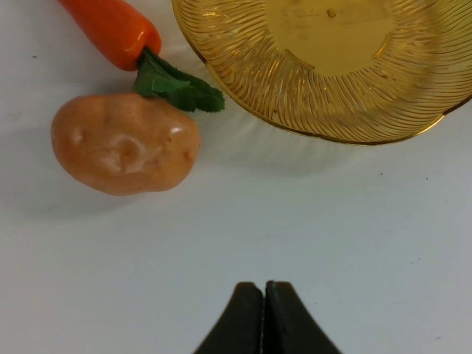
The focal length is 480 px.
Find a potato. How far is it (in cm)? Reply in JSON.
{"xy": [125, 139], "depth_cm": 29.1}
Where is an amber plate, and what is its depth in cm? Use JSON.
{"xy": [352, 71], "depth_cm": 38.0}
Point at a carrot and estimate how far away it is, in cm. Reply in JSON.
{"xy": [117, 28], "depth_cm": 33.4}
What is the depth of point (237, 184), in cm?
35.3
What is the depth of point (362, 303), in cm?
34.4
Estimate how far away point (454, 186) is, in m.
0.371
